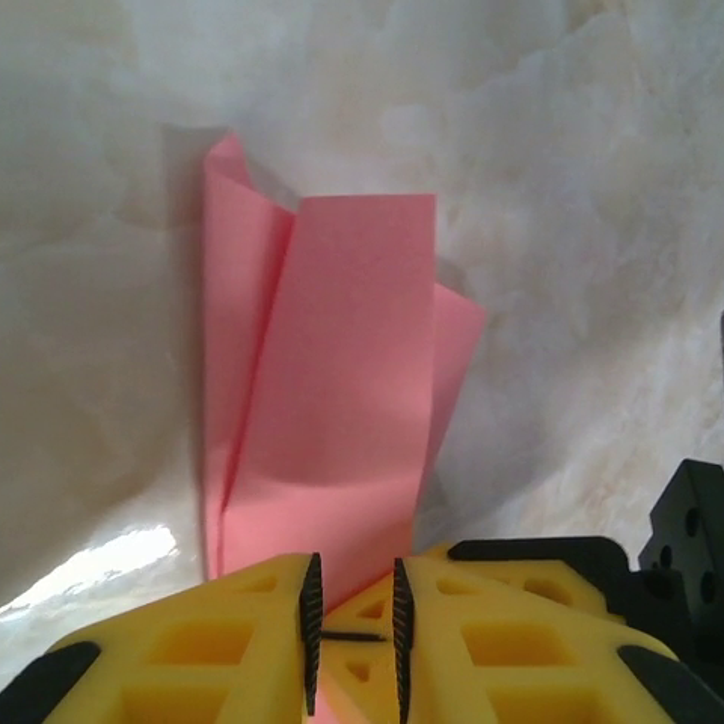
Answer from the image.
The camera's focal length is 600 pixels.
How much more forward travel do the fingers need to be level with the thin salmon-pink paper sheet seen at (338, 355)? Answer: 1.0 inches.
